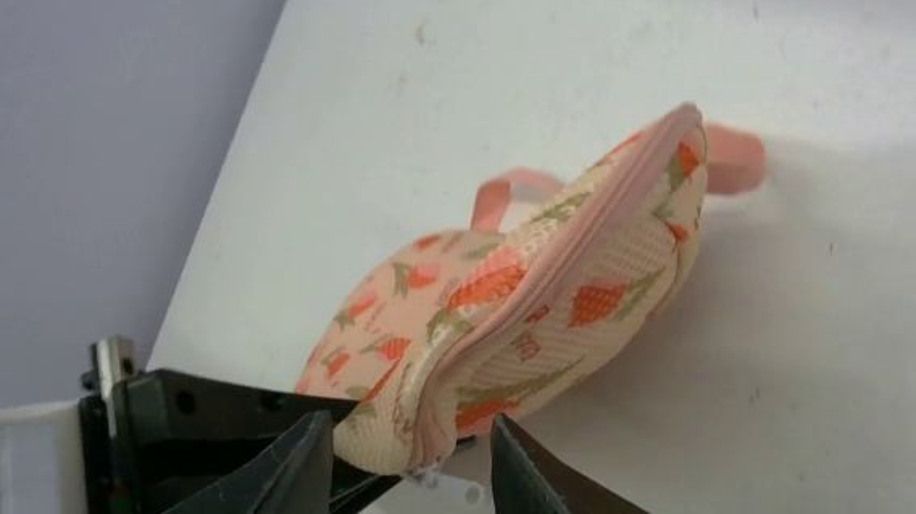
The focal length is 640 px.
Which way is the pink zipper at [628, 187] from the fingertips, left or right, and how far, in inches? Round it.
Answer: 2 inches right
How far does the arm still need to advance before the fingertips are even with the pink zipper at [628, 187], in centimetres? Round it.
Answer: roughly 5 centimetres
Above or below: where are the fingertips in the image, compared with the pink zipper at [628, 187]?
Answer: below
